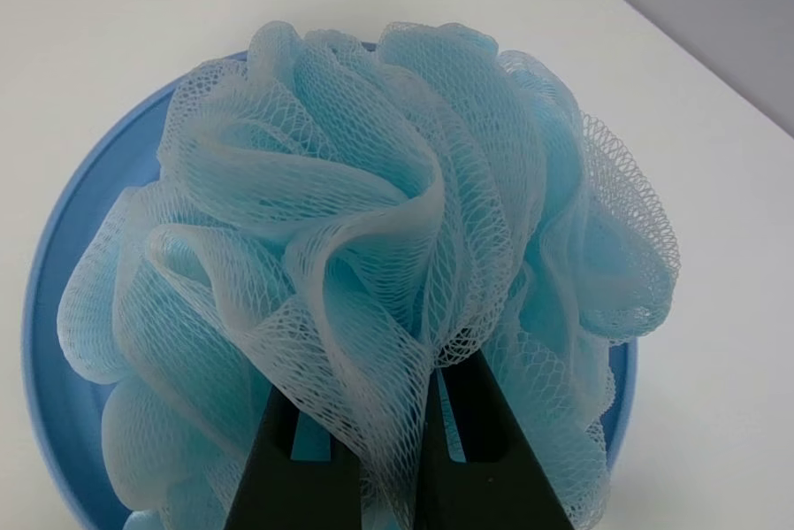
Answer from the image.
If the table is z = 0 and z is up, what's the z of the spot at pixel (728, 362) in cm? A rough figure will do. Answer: 0 centimeters
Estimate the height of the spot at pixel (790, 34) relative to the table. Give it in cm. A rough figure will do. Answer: 3 centimeters
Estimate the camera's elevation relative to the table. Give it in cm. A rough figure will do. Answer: 22 centimeters
